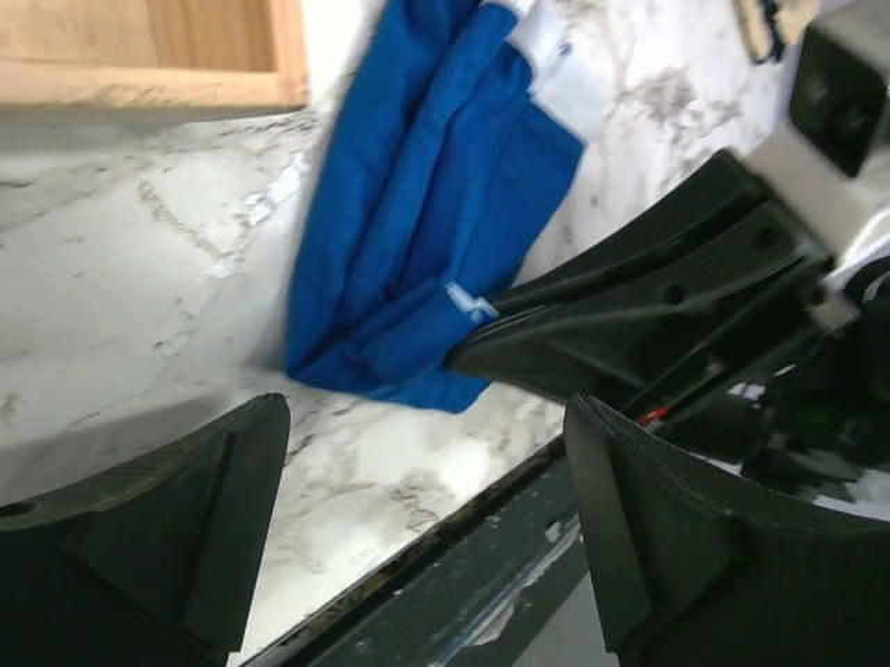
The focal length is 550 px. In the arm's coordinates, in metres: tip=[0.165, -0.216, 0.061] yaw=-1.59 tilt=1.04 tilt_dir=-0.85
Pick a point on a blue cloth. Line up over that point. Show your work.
Blue cloth: at (447, 174)
Spot straight below the gripper: (328, 379)
Gap right in the image ≈ 0.035 m
Gap up in the image ≈ 0.063 m
Image right, in the arm's axes = (cos(yaw), sin(yaw)) = (cos(-1.59), sin(-1.59)) = (-0.019, -1.000)
Image up, in the arm's axes = (-sin(yaw), cos(yaw)) = (1.000, -0.019)
Move = gap right * image right + gap up * image up = 0.035 * (-0.019, -1.000) + 0.063 * (1.000, -0.019) = (0.062, -0.036) m
Target = tip + move = (0.165, -0.216) + (0.062, -0.036) = (0.227, -0.252) m
Length of the move = sqrt(0.062^2 + (-0.036)^2) = 0.072 m
Lined up to begin with (within 0.02 m)? 0.072 >= 0.02, so no
